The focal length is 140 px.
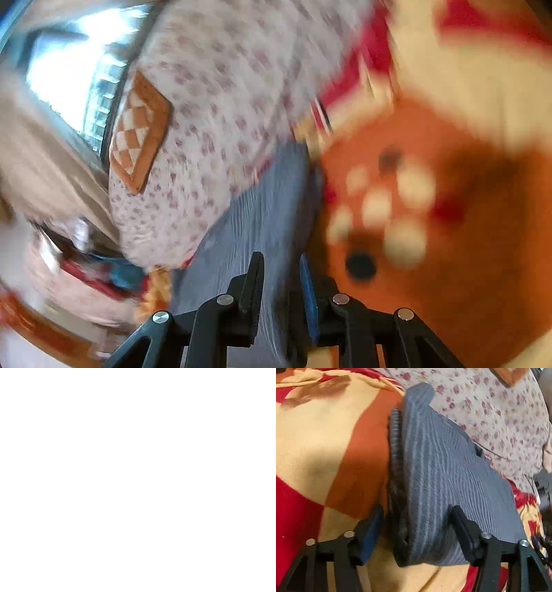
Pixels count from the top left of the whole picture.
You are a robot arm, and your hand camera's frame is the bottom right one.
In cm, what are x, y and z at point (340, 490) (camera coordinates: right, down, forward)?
(-6.6, 1.0, 11.1)

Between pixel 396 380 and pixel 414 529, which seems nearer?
pixel 414 529

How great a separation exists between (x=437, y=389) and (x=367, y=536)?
1.426 ft

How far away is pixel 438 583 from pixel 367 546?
11.5 centimetres

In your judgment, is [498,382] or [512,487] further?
[512,487]

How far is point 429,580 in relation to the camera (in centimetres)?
12.7

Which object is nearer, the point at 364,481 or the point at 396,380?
the point at 364,481

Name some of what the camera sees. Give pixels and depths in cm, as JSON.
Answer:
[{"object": "floral quilt", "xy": [464, 383], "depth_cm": 37.0}, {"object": "folded grey striped garment", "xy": [441, 480], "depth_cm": 12.5}]

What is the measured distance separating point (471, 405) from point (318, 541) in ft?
1.727

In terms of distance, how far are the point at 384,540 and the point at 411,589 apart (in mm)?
61

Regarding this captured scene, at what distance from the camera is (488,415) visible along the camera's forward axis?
447 mm

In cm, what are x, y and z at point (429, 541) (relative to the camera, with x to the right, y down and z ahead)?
(1.1, 4.7, 9.9)

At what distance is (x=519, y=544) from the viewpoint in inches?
2.45

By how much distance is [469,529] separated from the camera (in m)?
0.082

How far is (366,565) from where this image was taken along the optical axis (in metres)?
0.098

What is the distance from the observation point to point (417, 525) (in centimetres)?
9.9

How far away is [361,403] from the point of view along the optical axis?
180 mm

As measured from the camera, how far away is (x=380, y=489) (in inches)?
5.35
